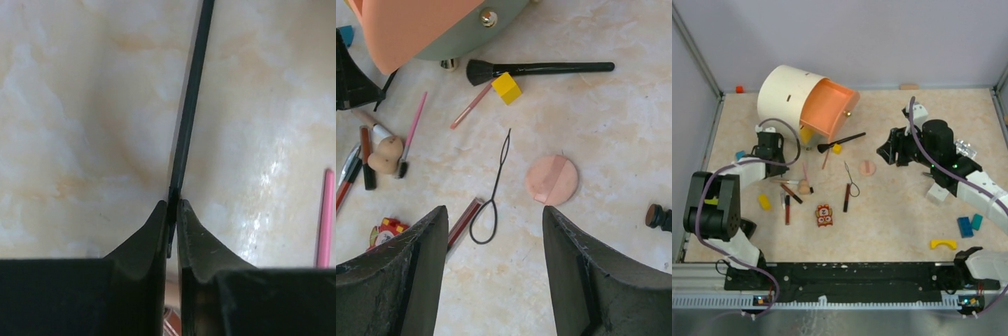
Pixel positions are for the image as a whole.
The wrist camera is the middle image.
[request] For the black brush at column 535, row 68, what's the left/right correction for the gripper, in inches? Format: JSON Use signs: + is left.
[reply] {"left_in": -1.8}
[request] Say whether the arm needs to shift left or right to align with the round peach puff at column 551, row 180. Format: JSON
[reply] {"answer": "right"}
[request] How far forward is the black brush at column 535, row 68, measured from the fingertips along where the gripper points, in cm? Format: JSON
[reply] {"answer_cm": 26.4}
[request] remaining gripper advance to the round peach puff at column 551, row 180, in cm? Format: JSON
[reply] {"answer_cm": 12.9}
